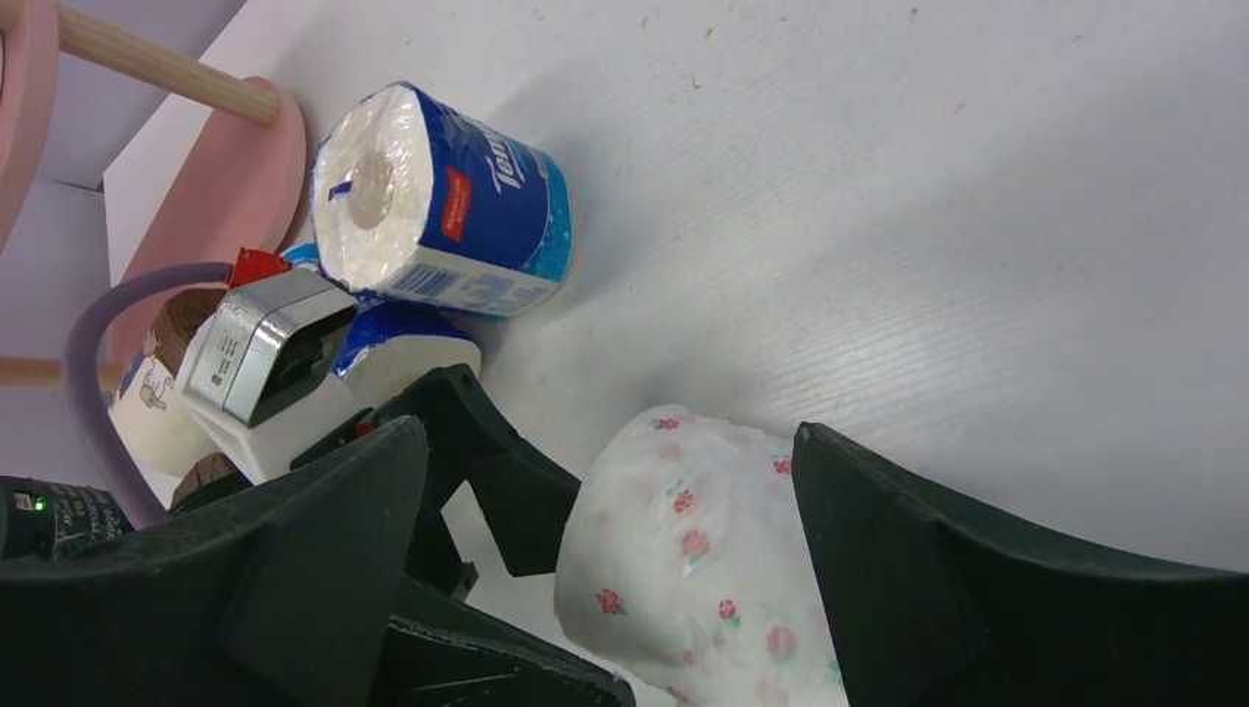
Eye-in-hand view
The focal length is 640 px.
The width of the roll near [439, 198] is 10 centimeters.
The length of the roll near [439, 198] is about 14 centimeters.
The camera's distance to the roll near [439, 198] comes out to 30 centimeters.
